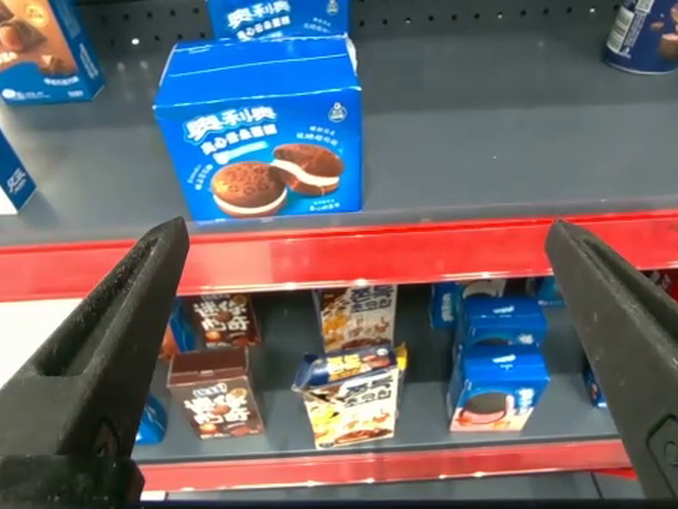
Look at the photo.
The surface at (324, 409) — depth?
about 52.8 cm

Tell me if the surface at (601, 410) is beyond 40 cm from the camera. Return a boolean.
true

Less than 20 cm between the lens and the surface at (656, 142)? Return a boolean.
false

Camera distance of the surface at (482, 458)?
about 58.3 cm

Which one is more distant from the lens: the surface at (444, 398) or the surface at (445, 209)?
the surface at (444, 398)

Judging from the image, how far is the surface at (444, 398) from the surface at (445, 209)?
about 42.2 cm

What's the camera's distance to the surface at (88, 171)?
about 33.9 cm

